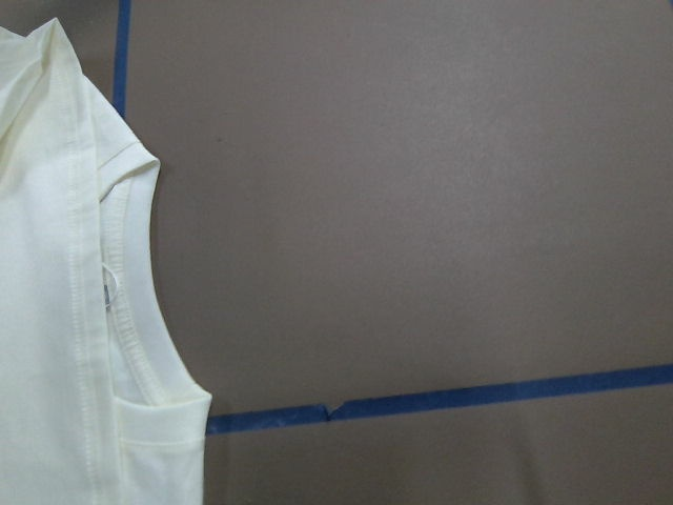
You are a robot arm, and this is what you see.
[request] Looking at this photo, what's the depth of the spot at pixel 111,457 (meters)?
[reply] Approx. 0.273 m.
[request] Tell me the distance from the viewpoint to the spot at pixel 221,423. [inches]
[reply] Approx. 10.8 in.
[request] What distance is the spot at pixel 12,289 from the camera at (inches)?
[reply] Approx. 12.4 in.
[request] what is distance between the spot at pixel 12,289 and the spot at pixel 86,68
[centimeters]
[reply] Approx. 17.3 cm.
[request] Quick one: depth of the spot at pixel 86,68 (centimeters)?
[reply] Approx. 36.7 cm.
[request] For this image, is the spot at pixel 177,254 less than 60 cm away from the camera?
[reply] Yep.
